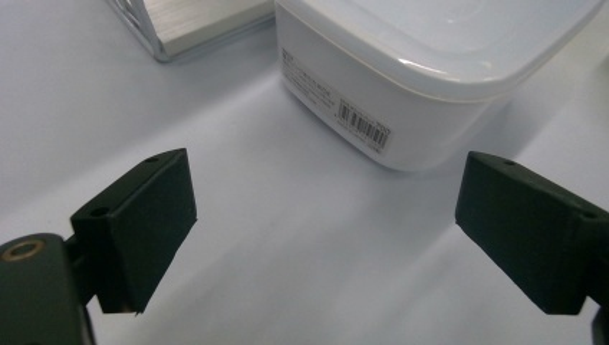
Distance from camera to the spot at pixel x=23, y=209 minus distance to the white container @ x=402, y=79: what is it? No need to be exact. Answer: Approx. 38 mm
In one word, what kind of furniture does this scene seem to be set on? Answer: Table
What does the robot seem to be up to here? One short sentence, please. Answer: It seems to be moving its open gripper near a white plastic box, perhaps getting ready to pick something up.
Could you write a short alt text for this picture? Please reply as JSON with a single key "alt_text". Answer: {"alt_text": "Two dark gripper jaws held open over a pale surface, with a white plastic box bearing a barcode label nearby."}
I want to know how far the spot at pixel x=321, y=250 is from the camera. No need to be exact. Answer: Approx. 130 mm
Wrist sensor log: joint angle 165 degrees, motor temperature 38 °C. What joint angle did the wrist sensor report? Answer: 165 degrees
